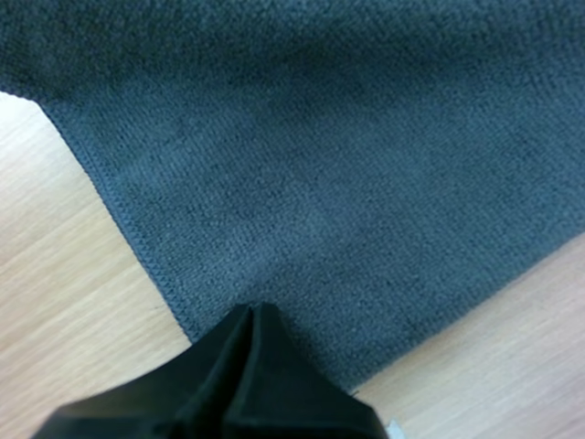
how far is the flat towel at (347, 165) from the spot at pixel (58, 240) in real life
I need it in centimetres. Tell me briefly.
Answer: ~12.0 centimeters
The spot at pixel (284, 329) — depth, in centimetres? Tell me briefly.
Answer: Estimated at 9.5 centimeters.
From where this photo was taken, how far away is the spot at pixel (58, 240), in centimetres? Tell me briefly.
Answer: 14.3 centimeters.
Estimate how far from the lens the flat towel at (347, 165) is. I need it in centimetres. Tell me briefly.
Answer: It's 11.8 centimeters away.
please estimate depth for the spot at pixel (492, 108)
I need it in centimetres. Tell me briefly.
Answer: The spot at pixel (492, 108) sits about 11.6 centimeters away.
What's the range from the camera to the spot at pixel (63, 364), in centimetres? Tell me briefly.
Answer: It's roughly 13.7 centimeters from the lens.
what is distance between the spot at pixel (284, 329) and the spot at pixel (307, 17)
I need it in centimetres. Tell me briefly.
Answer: About 9.6 centimeters.
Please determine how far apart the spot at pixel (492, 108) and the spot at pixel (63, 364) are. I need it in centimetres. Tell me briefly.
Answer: About 18.3 centimeters apart.
